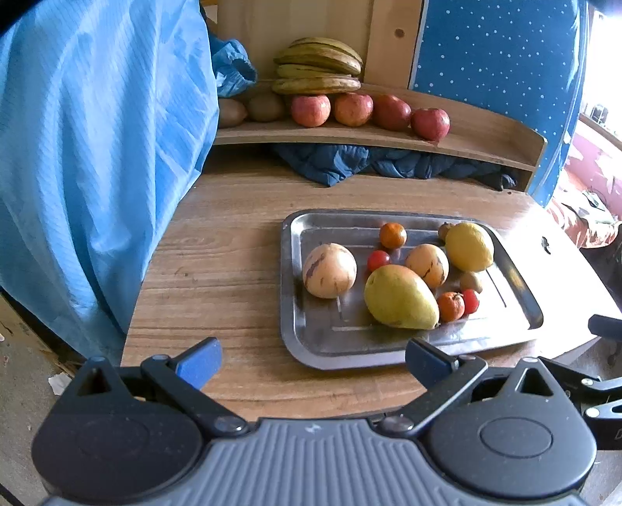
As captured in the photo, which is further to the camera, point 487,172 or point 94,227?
point 487,172

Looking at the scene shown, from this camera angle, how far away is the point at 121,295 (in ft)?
0.967

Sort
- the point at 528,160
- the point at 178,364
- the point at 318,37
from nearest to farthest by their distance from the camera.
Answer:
the point at 178,364 < the point at 318,37 < the point at 528,160

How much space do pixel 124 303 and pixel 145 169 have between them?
6.66 inches

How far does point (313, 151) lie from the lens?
0.417 m

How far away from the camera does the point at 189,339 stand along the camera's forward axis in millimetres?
228

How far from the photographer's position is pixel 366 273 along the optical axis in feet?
0.987

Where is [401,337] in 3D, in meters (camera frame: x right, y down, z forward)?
(0.080, 0.062, 0.247)

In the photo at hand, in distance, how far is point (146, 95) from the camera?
0.207 m

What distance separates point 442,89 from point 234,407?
0.605 meters

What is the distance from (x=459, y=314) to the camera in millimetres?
249

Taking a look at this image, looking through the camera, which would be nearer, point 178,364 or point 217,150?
point 178,364

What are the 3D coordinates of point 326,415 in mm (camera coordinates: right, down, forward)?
(10, 110, 196)

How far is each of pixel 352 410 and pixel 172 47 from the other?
471 mm

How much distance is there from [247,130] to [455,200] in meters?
0.354

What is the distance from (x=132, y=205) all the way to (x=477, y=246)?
373 mm

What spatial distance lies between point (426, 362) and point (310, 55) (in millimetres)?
436

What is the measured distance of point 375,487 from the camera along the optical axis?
0.041 m

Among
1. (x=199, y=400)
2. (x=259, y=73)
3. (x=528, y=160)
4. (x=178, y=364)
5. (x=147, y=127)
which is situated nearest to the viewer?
(x=199, y=400)

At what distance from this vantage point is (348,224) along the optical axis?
349 millimetres

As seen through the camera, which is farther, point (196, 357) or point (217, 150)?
point (217, 150)

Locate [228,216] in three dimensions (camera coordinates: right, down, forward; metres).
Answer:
(-0.108, -0.067, 0.350)

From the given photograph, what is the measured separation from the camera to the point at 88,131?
0.177m
